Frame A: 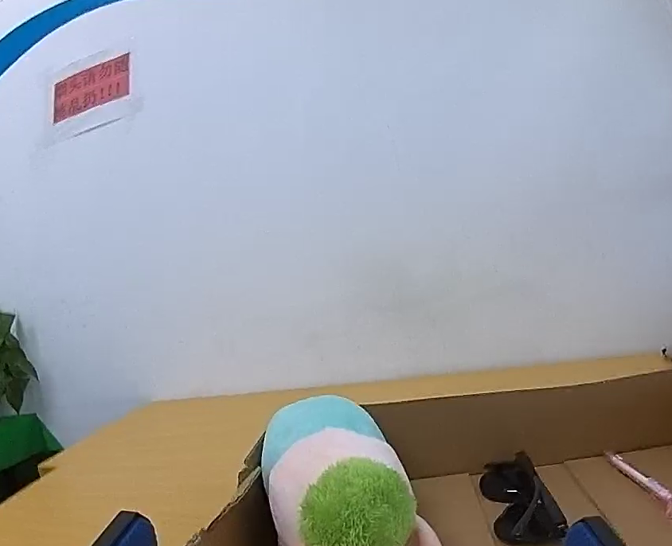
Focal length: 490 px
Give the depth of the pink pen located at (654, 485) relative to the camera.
Approx. 30.5 cm.
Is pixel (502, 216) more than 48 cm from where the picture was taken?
Yes.
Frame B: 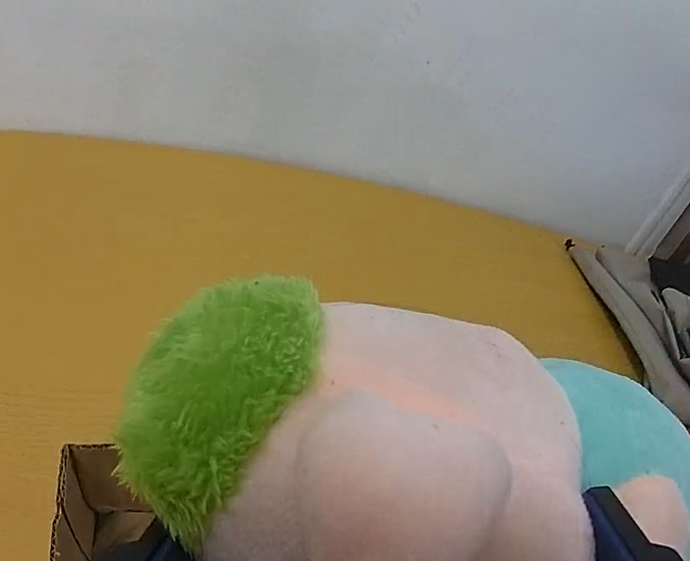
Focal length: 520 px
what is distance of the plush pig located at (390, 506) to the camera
Approx. 7.3 cm.
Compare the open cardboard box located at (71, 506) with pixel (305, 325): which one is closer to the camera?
Pixel (305, 325).
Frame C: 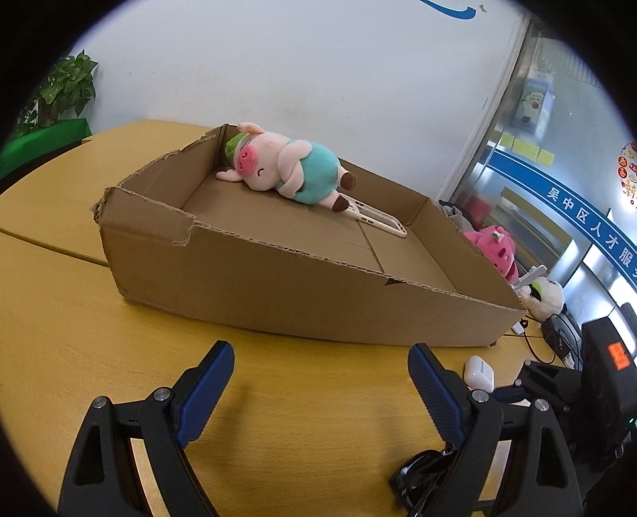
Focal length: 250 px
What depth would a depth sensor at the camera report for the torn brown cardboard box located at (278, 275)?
Approx. 12.4 cm.
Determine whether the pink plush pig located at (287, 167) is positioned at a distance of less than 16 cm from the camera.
No.
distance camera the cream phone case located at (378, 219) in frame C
Approx. 45.4 cm.
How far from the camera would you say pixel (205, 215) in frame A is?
Approx. 96.4 cm.
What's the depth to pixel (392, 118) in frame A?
Approx. 91.9 cm.
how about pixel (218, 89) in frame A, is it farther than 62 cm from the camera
Yes.
